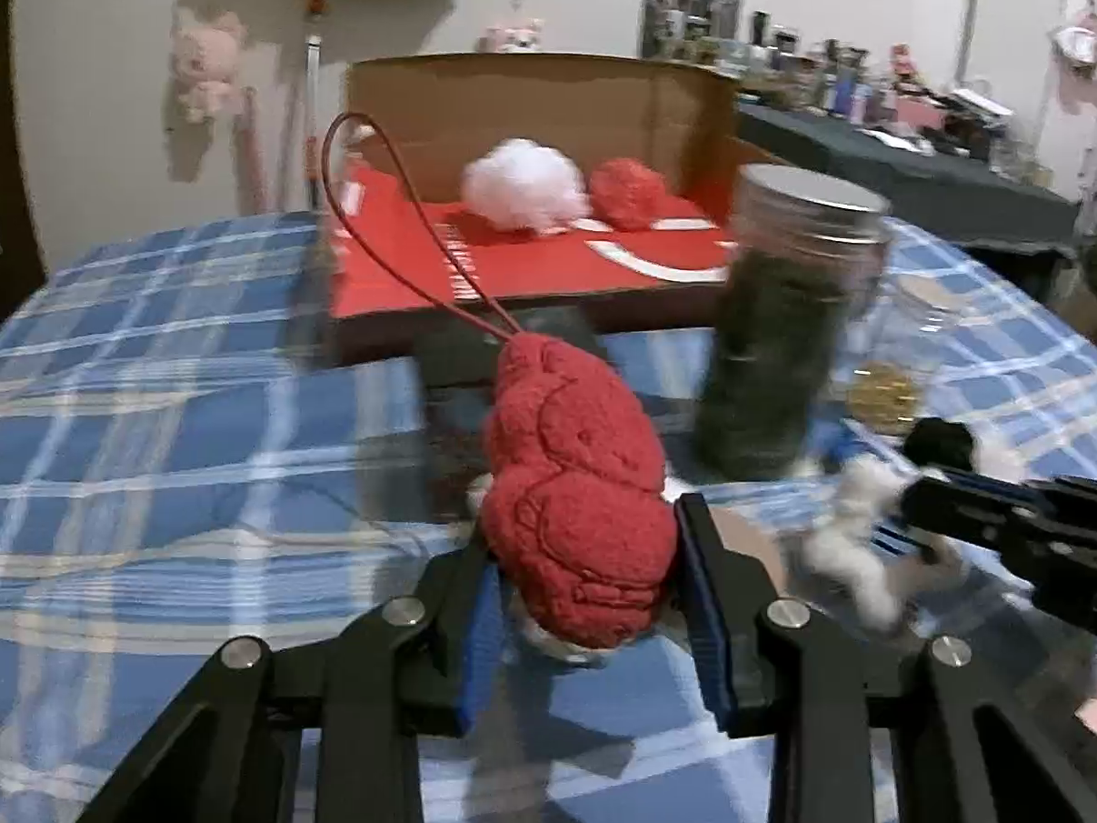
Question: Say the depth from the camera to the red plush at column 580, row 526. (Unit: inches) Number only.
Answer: 4

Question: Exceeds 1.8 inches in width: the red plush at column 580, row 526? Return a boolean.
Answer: false

